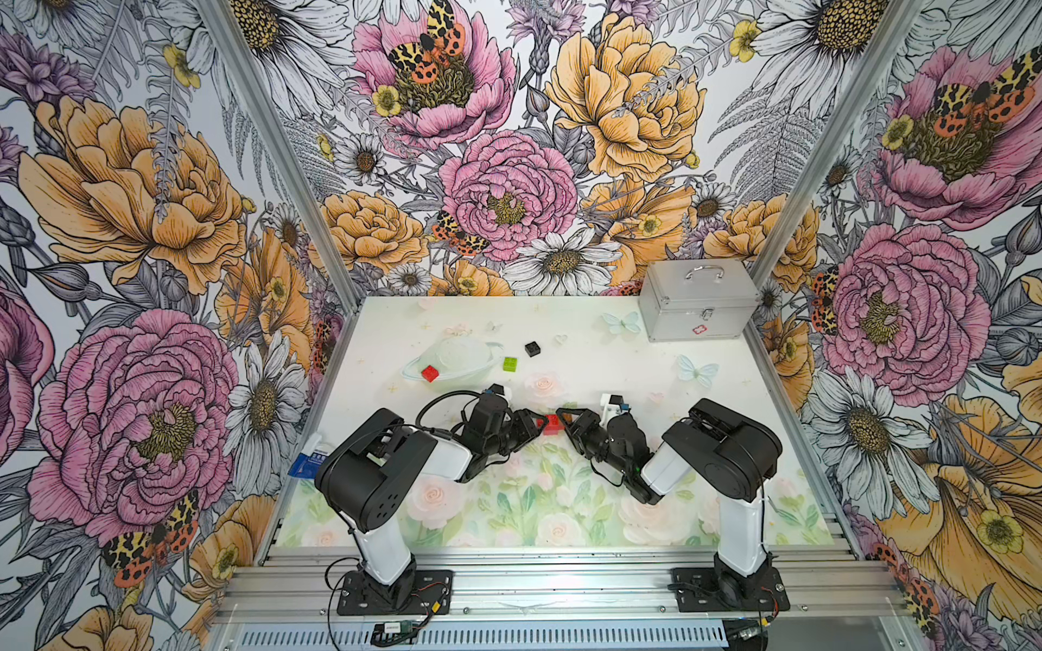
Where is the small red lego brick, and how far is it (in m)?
(430, 372), 1.066 m
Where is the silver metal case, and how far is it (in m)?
(697, 299), 1.053 m
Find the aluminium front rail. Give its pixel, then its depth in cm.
(490, 584), 113.8 cm
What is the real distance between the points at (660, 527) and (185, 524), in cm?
84.1
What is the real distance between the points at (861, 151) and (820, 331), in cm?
38.5
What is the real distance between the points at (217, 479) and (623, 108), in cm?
106.0
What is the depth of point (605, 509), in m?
0.856
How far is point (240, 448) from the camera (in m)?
0.799
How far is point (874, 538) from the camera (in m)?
0.818
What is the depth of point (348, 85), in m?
0.826
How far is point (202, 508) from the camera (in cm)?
70.5
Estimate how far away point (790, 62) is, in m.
0.804
